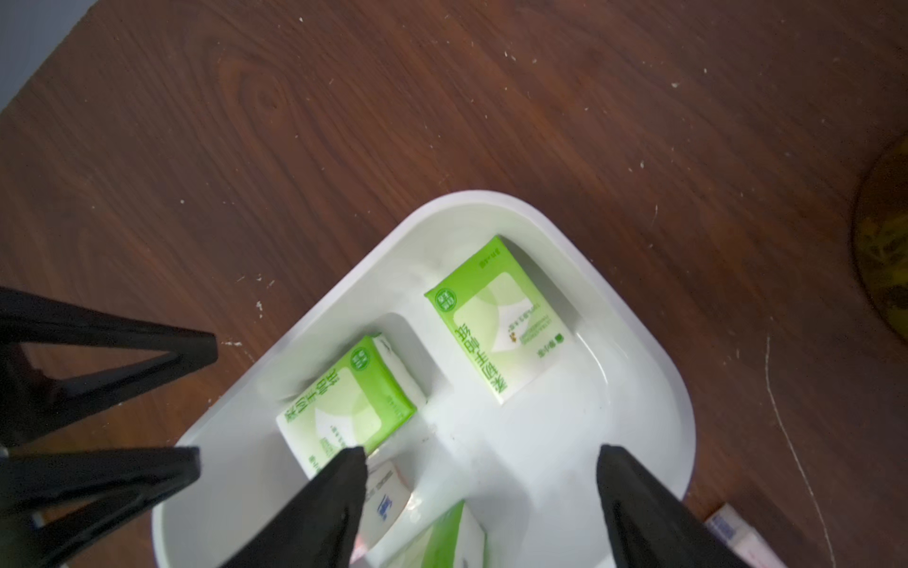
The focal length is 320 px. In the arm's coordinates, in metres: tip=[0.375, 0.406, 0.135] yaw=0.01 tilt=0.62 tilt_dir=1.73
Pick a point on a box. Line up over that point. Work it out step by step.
Box: pixel (644, 358)
Spot straight below the gripper: (492, 399)
Offset right in the image ≈ 0.069 m
Offset up in the image ≈ 0.028 m
Image right, in the arm's axes = (cos(yaw), sin(yaw)) = (cos(0.01), sin(0.01)) = (1.000, 0.010)
Image up, in the arm's axes = (-sin(yaw), cos(yaw)) = (-0.010, 1.000)
Move = offset right · image right + offset up · image up = 0.069 · (1.000, 0.010) + 0.028 · (-0.010, 1.000) = (0.069, 0.029) m
Target = tip + move = (0.375, 0.406) + (0.069, 0.029) = (0.444, 0.435) m
Distance to move = √(0.069² + 0.029²) = 0.075 m
Already lined up (within 0.02 m)? 0.075 ≥ 0.02, so no
